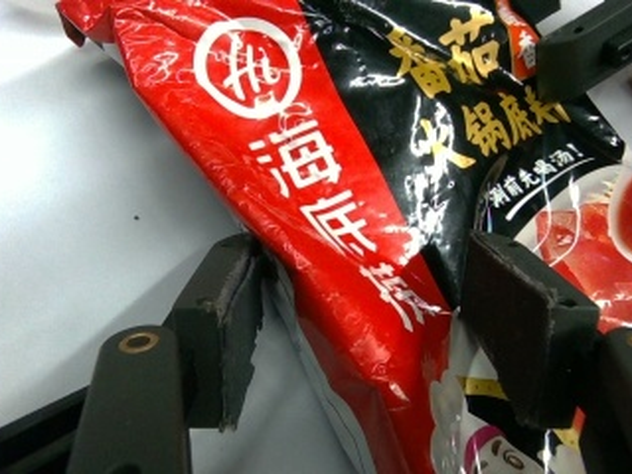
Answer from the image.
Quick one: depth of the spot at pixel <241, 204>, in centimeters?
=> About 8.5 centimeters
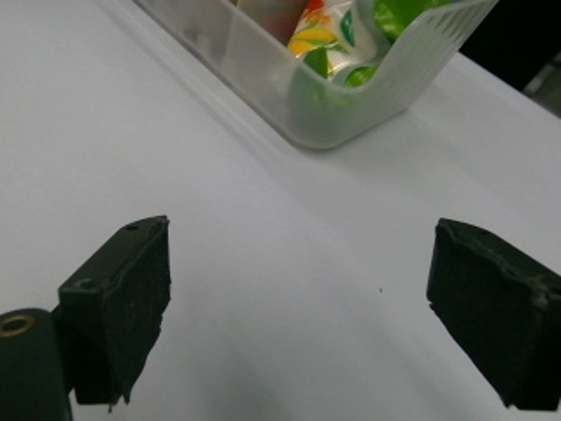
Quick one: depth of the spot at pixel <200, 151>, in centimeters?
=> About 20.6 centimeters
